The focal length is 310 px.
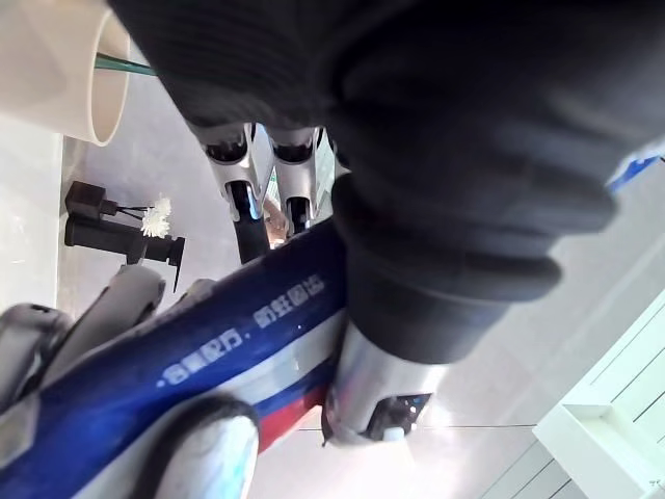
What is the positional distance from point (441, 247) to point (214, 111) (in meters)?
0.067

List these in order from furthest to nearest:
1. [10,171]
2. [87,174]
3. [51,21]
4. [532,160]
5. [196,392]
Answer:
[87,174], [10,171], [51,21], [196,392], [532,160]

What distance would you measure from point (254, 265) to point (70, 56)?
0.576ft

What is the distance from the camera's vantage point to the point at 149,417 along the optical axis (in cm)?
6.5

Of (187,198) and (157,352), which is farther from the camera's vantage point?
(187,198)

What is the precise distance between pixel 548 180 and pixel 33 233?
2.014 feet

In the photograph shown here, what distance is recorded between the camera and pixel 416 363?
2.88 inches

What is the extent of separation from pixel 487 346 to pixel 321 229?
1.051 m

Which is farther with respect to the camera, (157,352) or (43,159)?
(43,159)

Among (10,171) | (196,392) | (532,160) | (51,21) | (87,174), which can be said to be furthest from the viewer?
(87,174)

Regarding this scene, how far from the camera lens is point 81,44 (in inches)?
6.29

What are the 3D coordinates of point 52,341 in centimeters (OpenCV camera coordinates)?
(-7.8, 2.1, 8.5)

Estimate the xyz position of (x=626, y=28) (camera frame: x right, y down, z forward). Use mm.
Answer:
(34, -28, 36)

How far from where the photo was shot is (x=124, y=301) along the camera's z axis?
87mm

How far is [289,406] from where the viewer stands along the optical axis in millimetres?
85

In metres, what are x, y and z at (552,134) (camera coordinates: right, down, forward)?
(0.031, -0.018, 0.045)

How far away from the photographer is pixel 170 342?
68 millimetres

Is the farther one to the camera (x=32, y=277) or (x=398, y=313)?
(x=32, y=277)

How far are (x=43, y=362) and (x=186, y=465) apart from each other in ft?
0.172

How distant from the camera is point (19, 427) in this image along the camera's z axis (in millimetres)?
60

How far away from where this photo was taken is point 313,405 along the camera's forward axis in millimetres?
91

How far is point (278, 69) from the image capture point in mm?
63

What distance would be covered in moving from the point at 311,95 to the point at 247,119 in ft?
0.085
